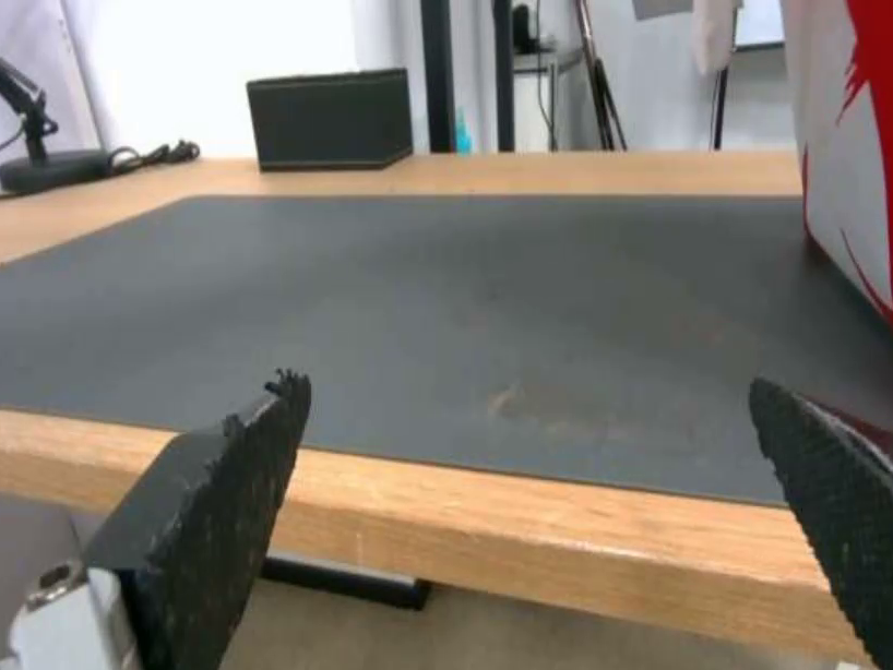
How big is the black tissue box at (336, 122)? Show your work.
Real size ≈ 22.4 cm
Endpoints: (253, 128), (410, 117)
Apparent size = √((410 - 253)² + (128 - 117)²) = 157 px
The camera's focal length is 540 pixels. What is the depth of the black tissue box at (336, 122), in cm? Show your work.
Distance from the camera = focal length · real size / apparent size = 540 · 22.4 / 157 = 77.0 cm
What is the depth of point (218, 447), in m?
0.10
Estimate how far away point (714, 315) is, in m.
0.34
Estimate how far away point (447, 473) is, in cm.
24.6
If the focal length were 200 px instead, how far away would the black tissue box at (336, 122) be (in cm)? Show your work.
Distance from the camera = focal length · real size / apparent size = 200 · 22.4 / 157 = 28.5 cm
